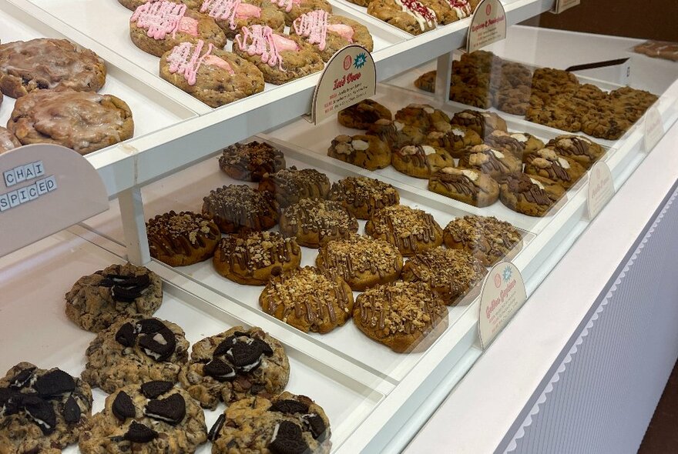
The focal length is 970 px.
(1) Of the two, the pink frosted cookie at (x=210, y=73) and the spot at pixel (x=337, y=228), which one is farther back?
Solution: the spot at pixel (x=337, y=228)
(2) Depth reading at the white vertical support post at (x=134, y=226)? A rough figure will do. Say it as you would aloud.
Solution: one hundred six centimetres
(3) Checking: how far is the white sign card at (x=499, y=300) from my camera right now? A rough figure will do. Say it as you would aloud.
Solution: ninety-five centimetres
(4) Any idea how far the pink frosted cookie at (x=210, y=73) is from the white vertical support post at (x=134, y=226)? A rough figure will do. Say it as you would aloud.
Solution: twenty-two centimetres
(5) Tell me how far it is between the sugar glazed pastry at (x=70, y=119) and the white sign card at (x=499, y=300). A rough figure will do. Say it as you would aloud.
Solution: forty-four centimetres
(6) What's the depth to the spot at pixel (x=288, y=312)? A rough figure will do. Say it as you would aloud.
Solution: one hundred three centimetres
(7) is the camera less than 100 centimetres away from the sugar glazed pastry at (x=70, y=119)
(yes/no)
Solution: yes
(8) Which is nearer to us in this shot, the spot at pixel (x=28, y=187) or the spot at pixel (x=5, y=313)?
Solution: the spot at pixel (x=28, y=187)
